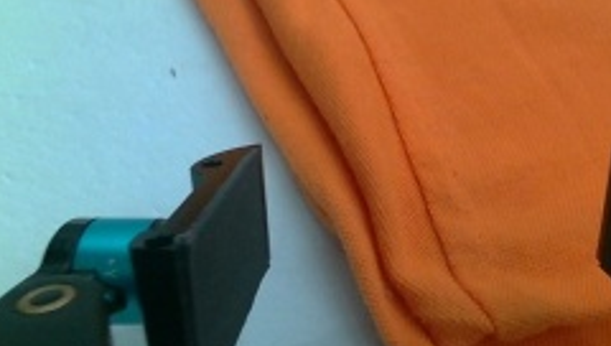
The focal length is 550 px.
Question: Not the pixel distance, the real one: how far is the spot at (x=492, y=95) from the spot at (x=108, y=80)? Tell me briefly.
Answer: I get 10 cm.

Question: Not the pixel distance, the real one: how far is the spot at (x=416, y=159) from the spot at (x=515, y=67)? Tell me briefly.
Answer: I get 5 cm.

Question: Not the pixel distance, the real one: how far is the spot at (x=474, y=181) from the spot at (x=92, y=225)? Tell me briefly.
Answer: I get 8 cm.

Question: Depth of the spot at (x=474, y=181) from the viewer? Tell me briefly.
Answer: It's about 13 cm away.

